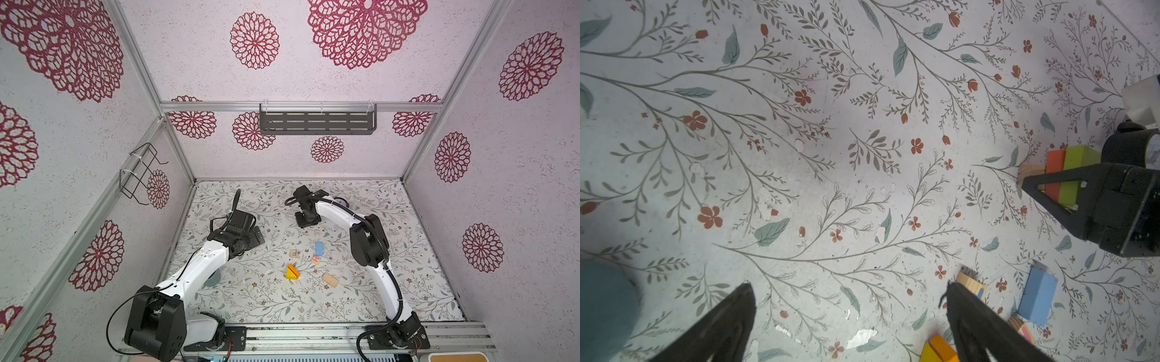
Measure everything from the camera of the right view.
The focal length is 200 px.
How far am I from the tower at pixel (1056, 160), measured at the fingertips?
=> Around 0.275 m
